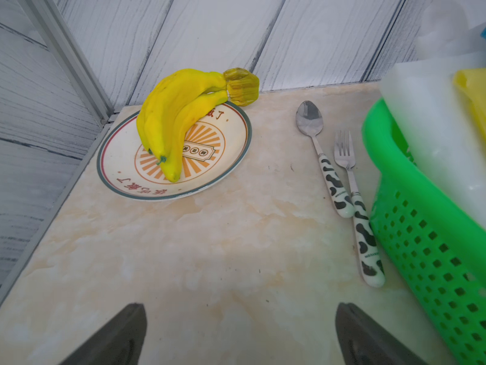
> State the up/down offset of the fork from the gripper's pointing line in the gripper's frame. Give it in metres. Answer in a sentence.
The up/down move of the end effector in its own frame that lines it up with the fork is 0.015 meters up.
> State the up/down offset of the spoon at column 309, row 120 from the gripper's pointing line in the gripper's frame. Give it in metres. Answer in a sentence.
The up/down move of the end effector in its own frame that lines it up with the spoon is 0.046 meters up.
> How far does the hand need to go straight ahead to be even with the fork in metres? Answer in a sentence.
The along-axis distance from the fingertips to the fork works out to 0.166 meters.
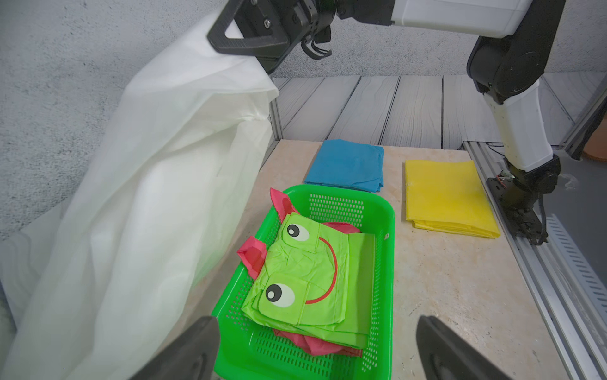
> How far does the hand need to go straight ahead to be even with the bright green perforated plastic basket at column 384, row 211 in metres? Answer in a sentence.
The along-axis distance from the fingertips to the bright green perforated plastic basket at column 384, row 211 works out to 0.322 meters.
